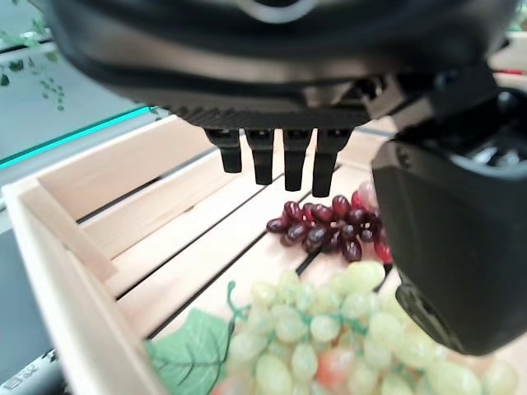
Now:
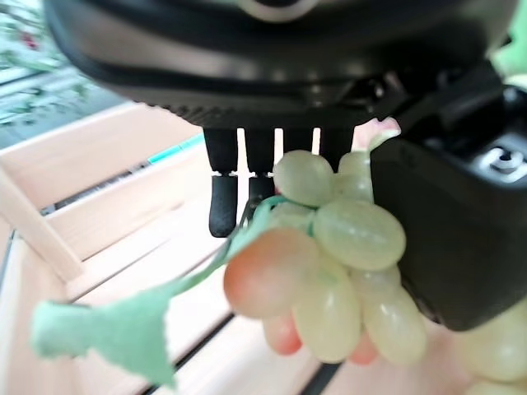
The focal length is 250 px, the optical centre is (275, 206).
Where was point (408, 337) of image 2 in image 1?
[397, 354]
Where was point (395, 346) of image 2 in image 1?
[391, 358]
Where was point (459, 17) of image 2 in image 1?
on the gripper
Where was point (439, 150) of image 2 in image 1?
on the gripper
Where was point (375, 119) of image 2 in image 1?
on the gripper
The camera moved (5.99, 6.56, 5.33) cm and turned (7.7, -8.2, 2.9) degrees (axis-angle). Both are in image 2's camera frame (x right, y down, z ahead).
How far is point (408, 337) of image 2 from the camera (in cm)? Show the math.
Match in image 1: (397, 354)
Lens distortion: small
Corrected for the turn = (397, 354) rotated by (-7.7, 8.2, -2.9) degrees = (471, 412)
Parallax in y = 412 - 337 = 75 px
Pixels from centre = 412 - 206 = 206 px
Depth = (focal length * move down - pixels from centre * move ahead) / parallax = (250 * 6.56 - 206 * 5.33) / 75 = (1640 - 1097.98) / 75 = 542.02 / 75 = 7.2 cm
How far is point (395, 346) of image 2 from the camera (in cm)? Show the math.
Match in image 1: (391, 358)
Lens distortion: small
Corrected for the turn = (391, 358) rotated by (-7.7, 8.2, -2.9) degrees = (464, 417)
Parallax in y = 417 - 346 = 71 px
Pixels from centre = 417 - 206 = 211 px
Depth = (focal length * move down - pixels from centre * move ahead) / parallax = (250 * 6.56 - 211 * 5.33) / 71 = (1640 - 1124.63) / 71 = 515.37 / 71 = 7.3 cm
